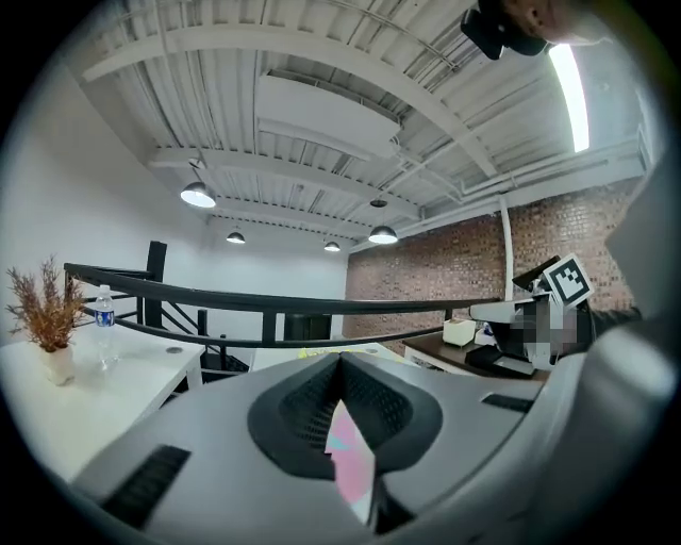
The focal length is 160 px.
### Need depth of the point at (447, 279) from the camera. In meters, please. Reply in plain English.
From where the picture was taken, the point at (447, 279) is about 2.81 meters away.

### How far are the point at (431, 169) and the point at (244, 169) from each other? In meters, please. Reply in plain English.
From the point at (431, 169) to the point at (244, 169) it is 2.87 meters.

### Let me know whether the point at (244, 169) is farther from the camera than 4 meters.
no

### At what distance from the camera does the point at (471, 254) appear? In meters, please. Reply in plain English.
The depth of the point at (471, 254) is 2.42 meters.

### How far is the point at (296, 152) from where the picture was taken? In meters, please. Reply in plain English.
The point at (296, 152) appears at a camera distance of 2.14 meters.

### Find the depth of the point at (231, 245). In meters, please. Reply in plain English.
In this image, the depth of the point at (231, 245) is roughly 4.62 meters.

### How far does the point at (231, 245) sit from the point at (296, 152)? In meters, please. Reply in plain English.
The vector from the point at (296, 152) to the point at (231, 245) has a length of 3.91 meters.

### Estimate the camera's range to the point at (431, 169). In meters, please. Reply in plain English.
The distance between the lens and the point at (431, 169) is 1.99 meters.

